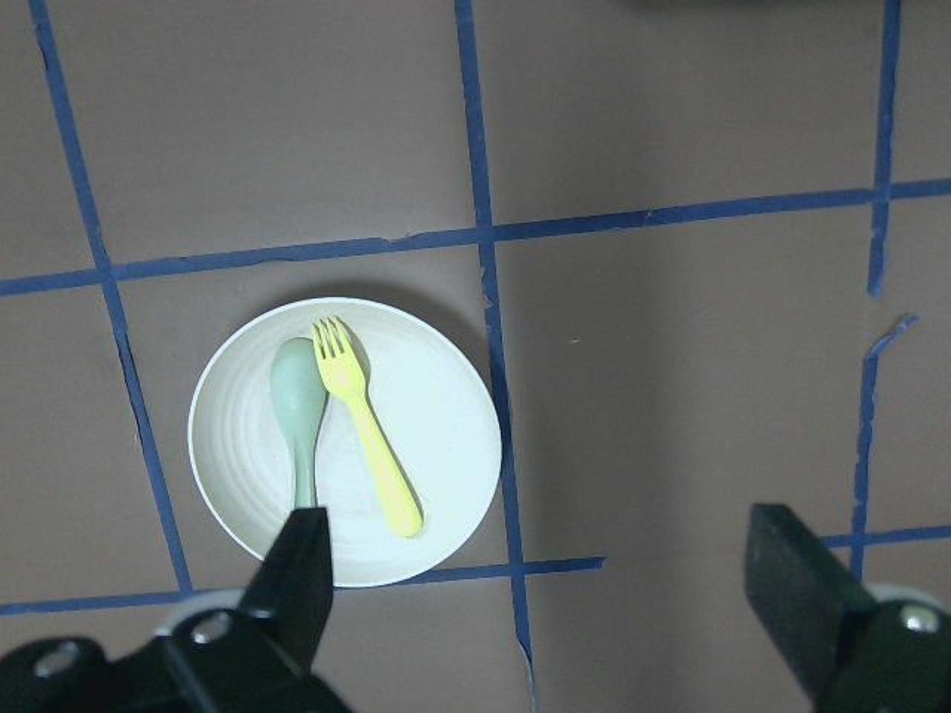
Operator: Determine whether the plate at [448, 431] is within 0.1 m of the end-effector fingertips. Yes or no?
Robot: no
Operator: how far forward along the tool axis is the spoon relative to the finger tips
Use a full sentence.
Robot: The axial distance from the jaws to the spoon is 0.272 m.
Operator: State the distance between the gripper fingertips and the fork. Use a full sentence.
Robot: The separation between the fingertips and the fork measures 0.305 m.
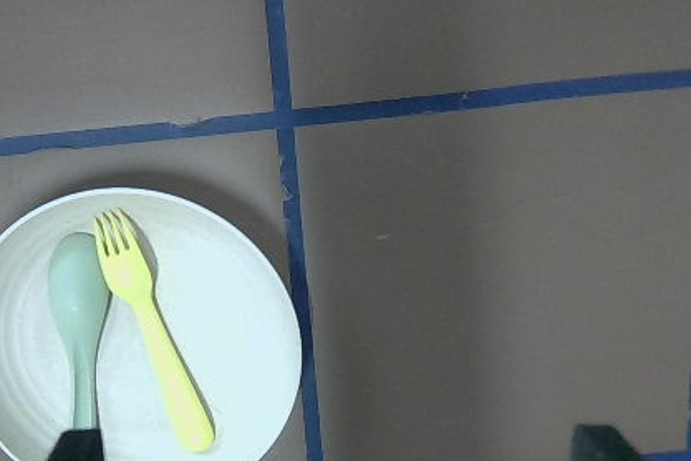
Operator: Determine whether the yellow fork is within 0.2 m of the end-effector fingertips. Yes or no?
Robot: no
